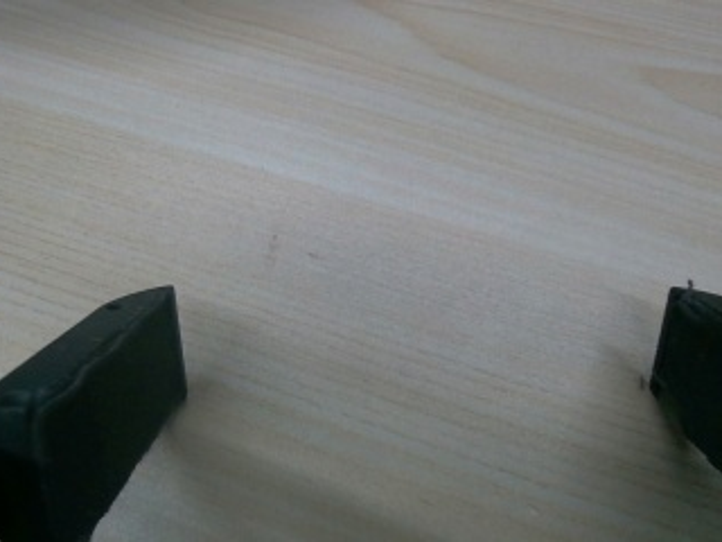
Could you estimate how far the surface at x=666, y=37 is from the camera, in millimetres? About 144 mm.
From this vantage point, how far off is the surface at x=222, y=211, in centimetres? About 12 cm.
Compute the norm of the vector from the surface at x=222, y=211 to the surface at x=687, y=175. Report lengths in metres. About 0.12 m.
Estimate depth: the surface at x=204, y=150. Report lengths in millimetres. About 128 mm.
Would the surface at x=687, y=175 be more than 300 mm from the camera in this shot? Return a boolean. False
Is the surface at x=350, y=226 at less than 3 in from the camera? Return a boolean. False
